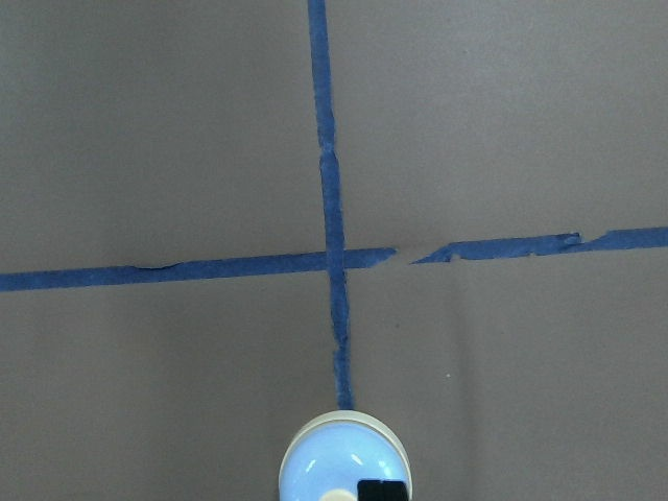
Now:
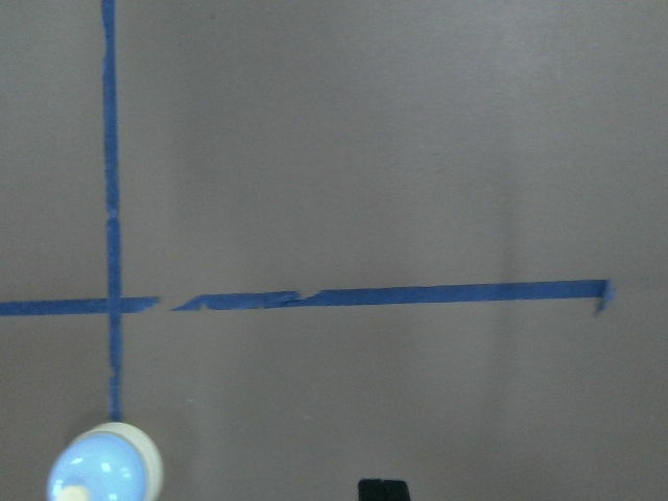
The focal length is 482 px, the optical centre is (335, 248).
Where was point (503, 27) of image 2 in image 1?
out of view
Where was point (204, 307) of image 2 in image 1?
[456, 257]
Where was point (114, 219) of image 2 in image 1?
[330, 155]
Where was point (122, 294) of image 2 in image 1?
[346, 246]
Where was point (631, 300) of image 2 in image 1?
out of view
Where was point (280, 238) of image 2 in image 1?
[551, 169]
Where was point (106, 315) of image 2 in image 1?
[326, 272]
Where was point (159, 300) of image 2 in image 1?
[395, 251]
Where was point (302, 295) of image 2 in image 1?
[585, 238]
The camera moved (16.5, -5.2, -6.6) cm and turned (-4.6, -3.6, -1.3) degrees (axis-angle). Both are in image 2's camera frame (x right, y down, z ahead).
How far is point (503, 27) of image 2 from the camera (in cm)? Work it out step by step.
In image 1: out of view, so can't triangulate
Depth ≈ 28.8 cm
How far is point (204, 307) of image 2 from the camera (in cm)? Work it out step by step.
In image 1: (456, 257)
Lens distortion: small
Corrected for the turn = (456, 257) rotated by (4.6, 3.6, 1.3) degrees = (489, 221)
Parallax in x = 489 - 204 = 285 px
Pixels from centre = 489 - 335 = 154 px
Depth = (focal length × move right - pixels from centre × move ahead) / parallax = (482 × 16.5 - 154 × (-6.6)) / 285 = (7953 - (-1016.4)) / 285 = 8969.4 / 285 = 31.5 cm
